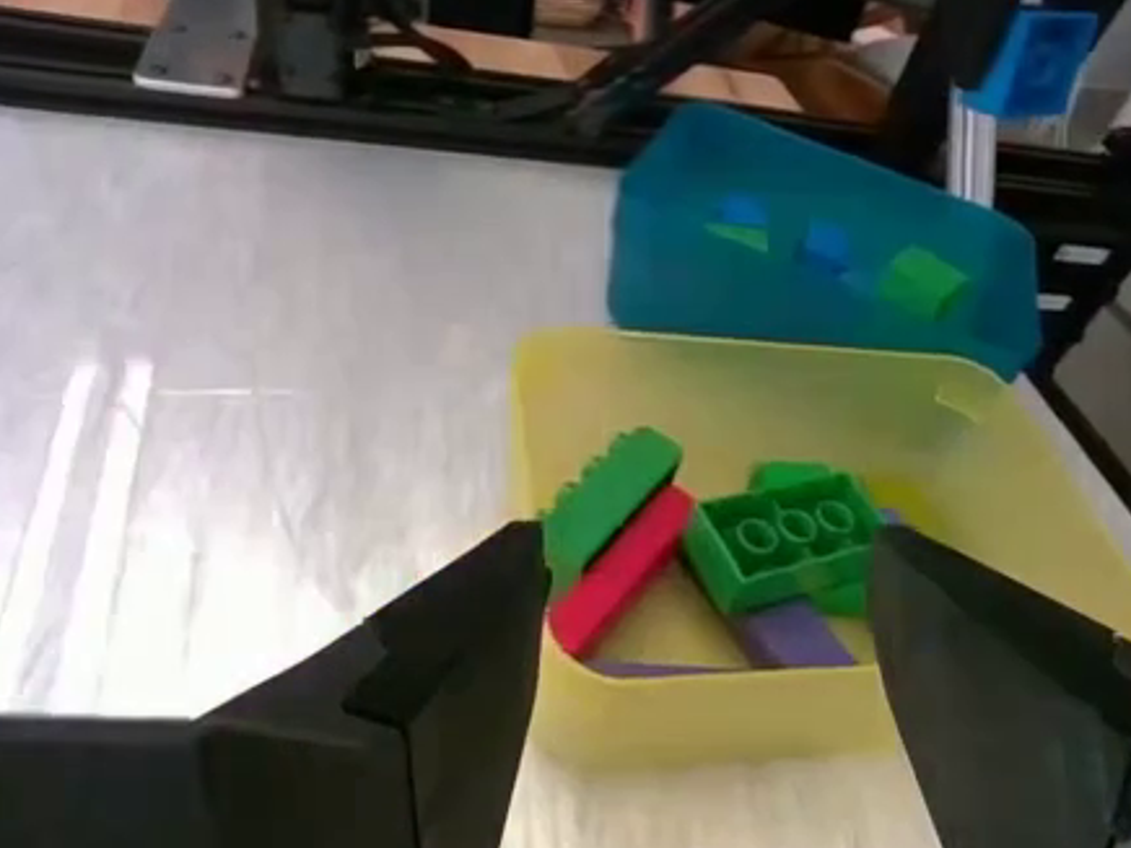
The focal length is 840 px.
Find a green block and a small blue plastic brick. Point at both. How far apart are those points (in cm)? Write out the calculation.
Green block: pixel (631, 470), depth ~ 28.4 cm
Small blue plastic brick: pixel (1028, 86), depth ~ 27.3 cm
Difference across the image ~ 18.1 cm
Depth difference = 28.4 - 27.3 = 1.1 cm
Total distance = sqrt(difference across the image**2 + depth difference**2) = sqrt(18.1**2 + 1.1**2) = 18.1 cm
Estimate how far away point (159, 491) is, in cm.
27.7
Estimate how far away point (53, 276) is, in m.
0.33
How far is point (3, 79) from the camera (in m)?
0.40
